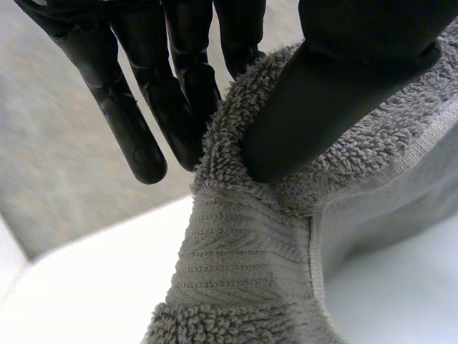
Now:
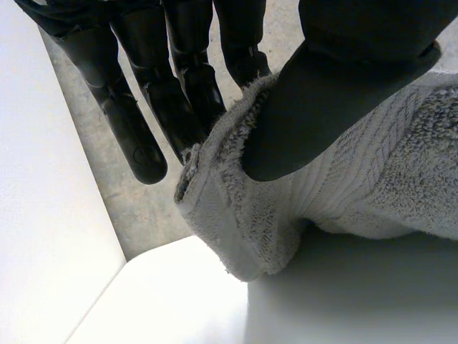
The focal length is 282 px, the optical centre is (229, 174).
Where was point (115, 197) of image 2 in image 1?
[12, 207]
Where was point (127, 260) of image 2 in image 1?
[29, 261]
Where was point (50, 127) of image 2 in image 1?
out of view
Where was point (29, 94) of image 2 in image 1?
out of view
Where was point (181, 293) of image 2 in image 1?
[80, 292]
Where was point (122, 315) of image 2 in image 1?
[30, 316]
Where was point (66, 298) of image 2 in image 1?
out of view
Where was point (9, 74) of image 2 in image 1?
out of view
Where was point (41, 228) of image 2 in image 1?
out of view
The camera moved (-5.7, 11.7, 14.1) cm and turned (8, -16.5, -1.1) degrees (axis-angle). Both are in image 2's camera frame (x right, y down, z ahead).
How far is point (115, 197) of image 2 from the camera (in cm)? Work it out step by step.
Match in image 1: (12, 207)
Lens distortion: small
Without the rotation = (12, 207) rotated by (-8, 16.5, 1.1) degrees = (116, 237)
Parallax in y = 237 − 197 = 40 px
Pixels from centre = 237 − 174 = 63 px
Depth = (focal length × move down − pixels from centre × move ahead) ÷ parallax = (282 × 11.7 − 63 × 14.1) ÷ 40 = (3299.4 − 888.3) ÷ 40 = 2411.1 ÷ 40 = 60.3 cm
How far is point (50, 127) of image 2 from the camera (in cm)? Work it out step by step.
Match in image 1: out of view, so can't triangulate
Depth by eye ≈ 47.5 cm
